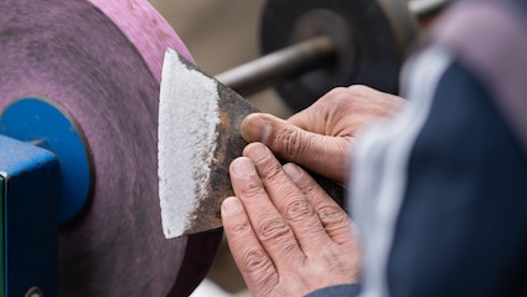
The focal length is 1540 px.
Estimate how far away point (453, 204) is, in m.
0.923
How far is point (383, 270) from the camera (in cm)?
96.6
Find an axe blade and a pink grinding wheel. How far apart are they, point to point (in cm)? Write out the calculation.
Axe blade: pixel (195, 146), depth ≈ 131.6 cm
Pink grinding wheel: pixel (109, 111), depth ≈ 141.3 cm
Offset in the image plane ≈ 8.3 cm
Depth offset = 141.3 − 131.6 = 9.7 cm
Total distance = √(offset in the image plane² + depth offset²) = √(8.3² + 9.7²) = 12.8 cm
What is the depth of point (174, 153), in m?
1.310
